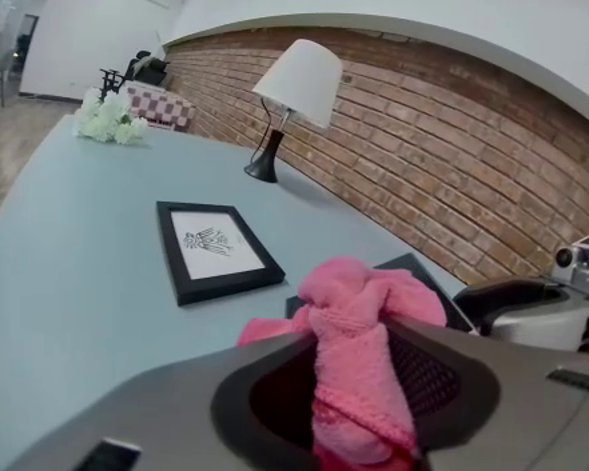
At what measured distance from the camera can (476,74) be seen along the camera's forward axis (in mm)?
357

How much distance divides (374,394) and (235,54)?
1.74m

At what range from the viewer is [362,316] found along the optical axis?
0.09m

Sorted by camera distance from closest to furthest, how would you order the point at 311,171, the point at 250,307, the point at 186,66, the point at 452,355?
1. the point at 452,355
2. the point at 250,307
3. the point at 311,171
4. the point at 186,66

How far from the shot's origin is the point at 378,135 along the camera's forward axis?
0.60 metres

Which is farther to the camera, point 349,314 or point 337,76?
point 337,76

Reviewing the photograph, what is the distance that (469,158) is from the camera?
0.43m

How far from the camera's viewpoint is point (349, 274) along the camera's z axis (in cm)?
10.3

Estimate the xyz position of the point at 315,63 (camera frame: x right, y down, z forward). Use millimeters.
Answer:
(29, -383, 364)

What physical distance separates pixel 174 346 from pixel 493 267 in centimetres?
71.4

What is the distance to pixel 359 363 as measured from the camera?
8.4 centimetres

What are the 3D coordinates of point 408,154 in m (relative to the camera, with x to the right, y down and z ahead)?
(0.356, -0.266, 0.549)

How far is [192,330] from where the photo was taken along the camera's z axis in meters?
0.15

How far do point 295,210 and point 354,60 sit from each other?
0.70 m

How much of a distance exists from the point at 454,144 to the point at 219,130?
1.28m

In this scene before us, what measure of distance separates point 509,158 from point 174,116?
1982mm

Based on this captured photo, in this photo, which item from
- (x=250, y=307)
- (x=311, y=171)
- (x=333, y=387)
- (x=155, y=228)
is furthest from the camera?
(x=311, y=171)

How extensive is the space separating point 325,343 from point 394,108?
743 mm

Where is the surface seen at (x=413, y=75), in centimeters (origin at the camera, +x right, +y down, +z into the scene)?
(38.0, -55.8, 49.3)

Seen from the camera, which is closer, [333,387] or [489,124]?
[333,387]

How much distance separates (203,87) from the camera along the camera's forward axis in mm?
1378

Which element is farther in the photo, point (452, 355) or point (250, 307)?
point (250, 307)

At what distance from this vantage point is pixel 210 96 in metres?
1.30
